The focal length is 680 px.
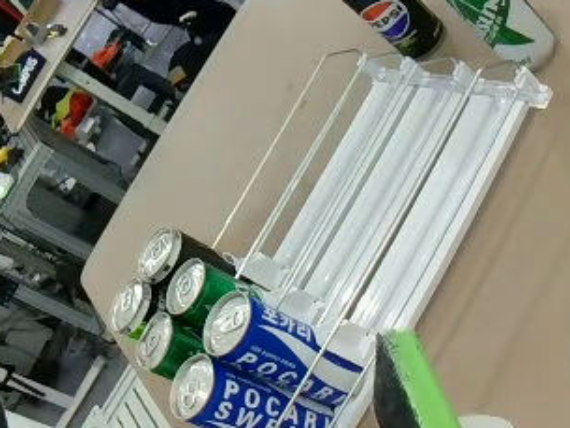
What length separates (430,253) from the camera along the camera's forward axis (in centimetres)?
56.9

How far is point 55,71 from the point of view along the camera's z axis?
2.310 m

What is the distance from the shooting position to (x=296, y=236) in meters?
0.719

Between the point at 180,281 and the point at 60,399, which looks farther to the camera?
the point at 60,399

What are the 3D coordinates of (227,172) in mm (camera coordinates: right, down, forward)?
(-78, -55, 912)

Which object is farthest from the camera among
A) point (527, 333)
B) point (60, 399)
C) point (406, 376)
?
point (60, 399)

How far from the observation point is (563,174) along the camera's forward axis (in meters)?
0.510

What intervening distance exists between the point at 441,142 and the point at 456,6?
13.5cm

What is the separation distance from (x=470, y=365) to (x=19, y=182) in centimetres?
241.7

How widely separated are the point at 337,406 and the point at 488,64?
34.7 cm

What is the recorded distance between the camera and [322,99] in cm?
82.3

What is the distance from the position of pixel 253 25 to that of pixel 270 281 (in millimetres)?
559

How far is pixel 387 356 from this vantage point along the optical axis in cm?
12.9

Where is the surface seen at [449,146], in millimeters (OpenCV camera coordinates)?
(152, -61, 610)

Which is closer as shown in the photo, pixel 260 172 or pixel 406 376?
pixel 406 376

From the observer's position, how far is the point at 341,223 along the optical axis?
67.6 centimetres

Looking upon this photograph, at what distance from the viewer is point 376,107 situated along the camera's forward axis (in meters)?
0.721

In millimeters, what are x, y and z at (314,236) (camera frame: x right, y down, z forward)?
(31, 23, 694)

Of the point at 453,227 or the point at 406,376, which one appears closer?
the point at 406,376

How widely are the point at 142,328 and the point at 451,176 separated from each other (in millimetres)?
310

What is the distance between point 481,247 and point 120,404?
0.805m

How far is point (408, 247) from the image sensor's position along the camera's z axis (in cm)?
59.3

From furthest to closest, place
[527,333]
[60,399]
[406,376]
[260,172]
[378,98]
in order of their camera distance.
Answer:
[60,399] → [260,172] → [378,98] → [527,333] → [406,376]
